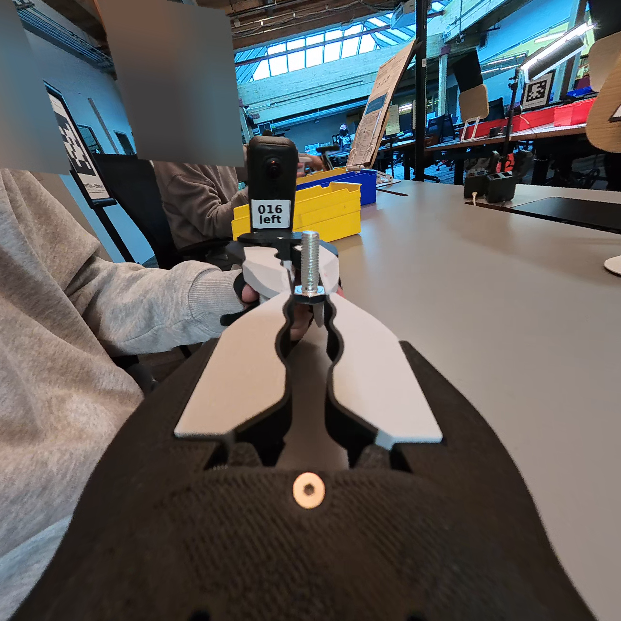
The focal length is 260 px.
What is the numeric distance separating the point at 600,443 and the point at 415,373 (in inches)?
6.47

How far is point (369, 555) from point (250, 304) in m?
0.21

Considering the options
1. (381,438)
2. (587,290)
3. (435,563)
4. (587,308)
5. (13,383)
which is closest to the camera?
(435,563)

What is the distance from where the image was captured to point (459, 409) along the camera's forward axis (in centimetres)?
7.2

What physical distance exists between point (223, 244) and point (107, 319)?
75.7cm

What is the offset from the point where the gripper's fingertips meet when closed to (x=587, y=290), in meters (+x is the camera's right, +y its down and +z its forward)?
(0.287, -0.013, 0.124)

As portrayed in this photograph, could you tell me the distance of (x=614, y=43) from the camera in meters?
1.25

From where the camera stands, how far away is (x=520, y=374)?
20.4 centimetres

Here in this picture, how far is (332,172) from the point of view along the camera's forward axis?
1196 millimetres

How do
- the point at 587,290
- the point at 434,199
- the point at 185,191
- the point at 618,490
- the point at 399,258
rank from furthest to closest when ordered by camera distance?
the point at 185,191 > the point at 434,199 > the point at 399,258 > the point at 587,290 > the point at 618,490

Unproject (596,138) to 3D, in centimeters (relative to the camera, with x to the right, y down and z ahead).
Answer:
(28.9, -17.3, 26.3)

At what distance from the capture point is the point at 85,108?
139.52 inches

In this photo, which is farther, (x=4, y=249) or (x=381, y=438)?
(x=4, y=249)

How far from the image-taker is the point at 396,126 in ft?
11.29

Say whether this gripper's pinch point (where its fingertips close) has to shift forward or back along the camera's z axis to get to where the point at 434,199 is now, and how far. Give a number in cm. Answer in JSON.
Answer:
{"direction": "forward", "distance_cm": 60.3}

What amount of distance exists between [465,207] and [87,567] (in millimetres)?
757

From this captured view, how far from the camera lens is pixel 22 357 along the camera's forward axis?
0.21m

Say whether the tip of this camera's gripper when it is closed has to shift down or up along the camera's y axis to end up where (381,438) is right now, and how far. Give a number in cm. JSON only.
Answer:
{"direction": "down", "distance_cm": 3.9}

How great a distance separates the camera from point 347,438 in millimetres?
73

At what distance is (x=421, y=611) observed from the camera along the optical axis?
0.04 metres

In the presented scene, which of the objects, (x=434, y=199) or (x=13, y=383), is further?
(x=434, y=199)

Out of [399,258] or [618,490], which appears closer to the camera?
[618,490]

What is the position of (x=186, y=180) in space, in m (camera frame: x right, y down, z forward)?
(-0.448, -0.470, 0.940)

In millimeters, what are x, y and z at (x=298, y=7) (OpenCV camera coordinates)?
(-207, -5173, 4445)

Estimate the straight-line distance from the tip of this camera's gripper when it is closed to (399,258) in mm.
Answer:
341

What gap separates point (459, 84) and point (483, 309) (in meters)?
2.89

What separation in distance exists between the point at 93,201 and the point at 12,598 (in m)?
0.87
